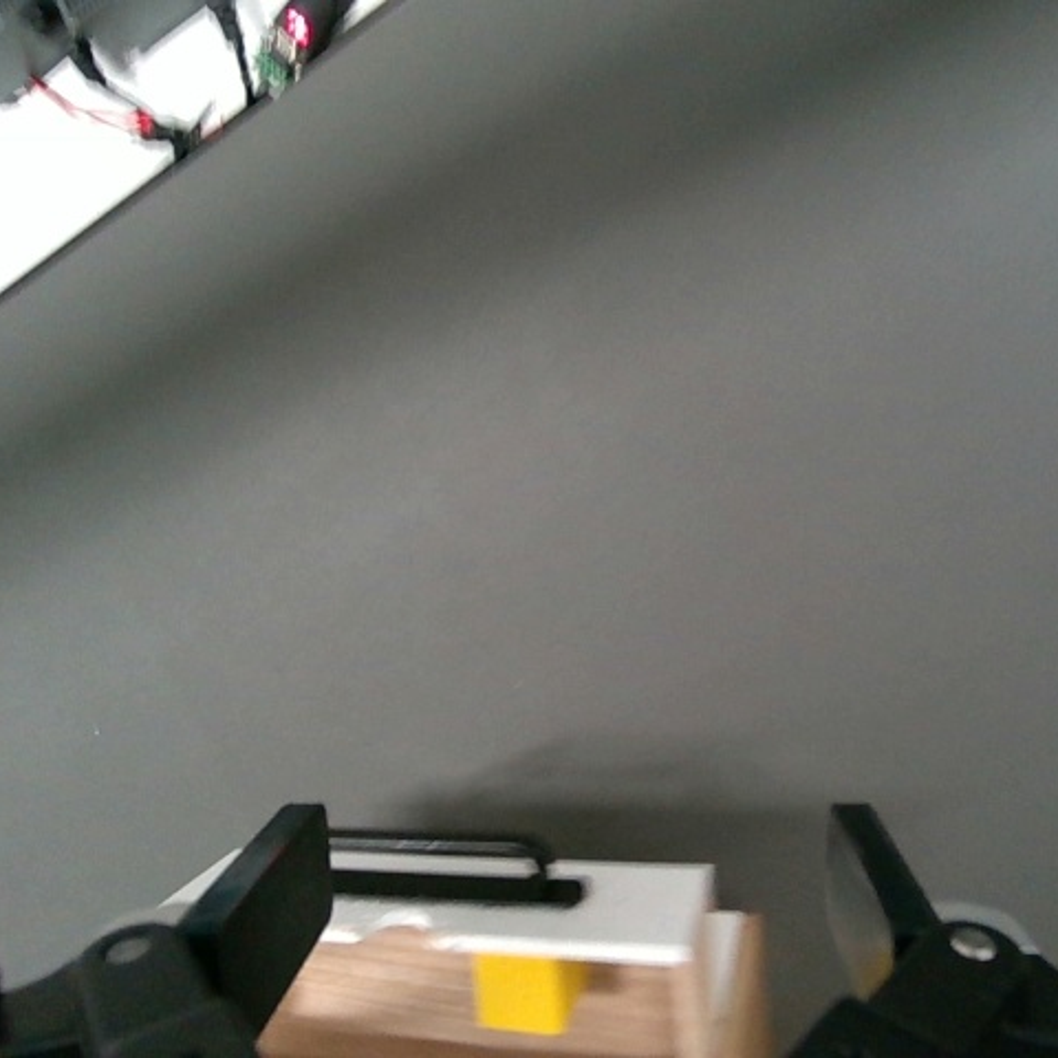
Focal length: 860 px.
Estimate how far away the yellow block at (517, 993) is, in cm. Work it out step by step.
Actual span ≈ 5.7 cm
Endpoints: (475, 989), (576, 1000)
Span in pixels = √((576 - 475)² + (1000 - 989)²) = 102 px
Depth = focal length × actual span / span in pixels = 860 × 5.7 / 102 = 48.1 cm
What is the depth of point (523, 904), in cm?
46.3
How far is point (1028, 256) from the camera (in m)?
0.50
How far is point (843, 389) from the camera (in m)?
0.53
